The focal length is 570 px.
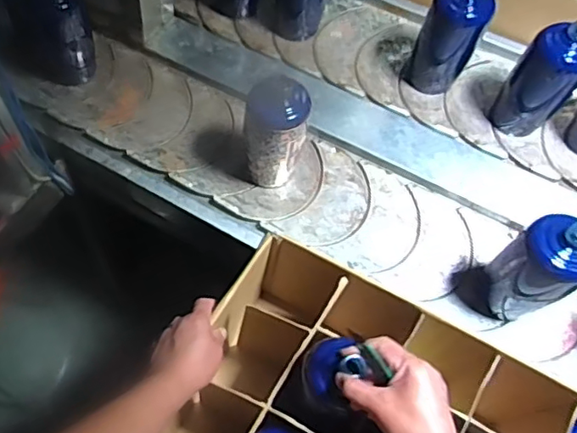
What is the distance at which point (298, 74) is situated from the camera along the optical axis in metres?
0.95

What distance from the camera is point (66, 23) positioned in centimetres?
79.0

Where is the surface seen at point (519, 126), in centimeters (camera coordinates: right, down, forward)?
(34.4, -13.7, 95.1)

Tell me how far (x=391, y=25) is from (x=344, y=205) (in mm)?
356

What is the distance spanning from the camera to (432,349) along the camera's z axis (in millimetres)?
679

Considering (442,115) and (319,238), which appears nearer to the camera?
(319,238)

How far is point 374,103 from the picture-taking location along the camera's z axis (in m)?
0.93

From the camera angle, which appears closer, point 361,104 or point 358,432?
point 358,432

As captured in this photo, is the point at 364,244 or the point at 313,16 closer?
the point at 364,244

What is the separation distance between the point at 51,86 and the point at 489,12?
65.3 cm

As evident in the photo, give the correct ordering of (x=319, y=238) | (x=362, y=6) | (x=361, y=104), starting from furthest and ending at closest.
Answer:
(x=362, y=6)
(x=361, y=104)
(x=319, y=238)

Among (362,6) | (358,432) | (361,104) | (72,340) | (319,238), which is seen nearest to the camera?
(358,432)

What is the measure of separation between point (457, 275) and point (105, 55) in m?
0.64

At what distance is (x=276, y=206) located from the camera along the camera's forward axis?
0.83 m

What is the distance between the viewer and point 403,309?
0.69m

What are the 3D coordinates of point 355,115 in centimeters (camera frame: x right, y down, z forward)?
(9.7, -15.5, 90.6)

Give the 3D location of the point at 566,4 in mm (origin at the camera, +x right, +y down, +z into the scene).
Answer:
(412, -322, 957)

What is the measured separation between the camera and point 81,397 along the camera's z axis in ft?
4.44

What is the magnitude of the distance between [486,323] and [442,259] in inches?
3.84

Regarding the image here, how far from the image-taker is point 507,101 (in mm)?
946

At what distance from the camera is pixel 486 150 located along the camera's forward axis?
3.044 ft

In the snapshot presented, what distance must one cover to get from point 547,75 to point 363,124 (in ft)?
0.85

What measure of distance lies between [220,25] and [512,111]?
0.48m
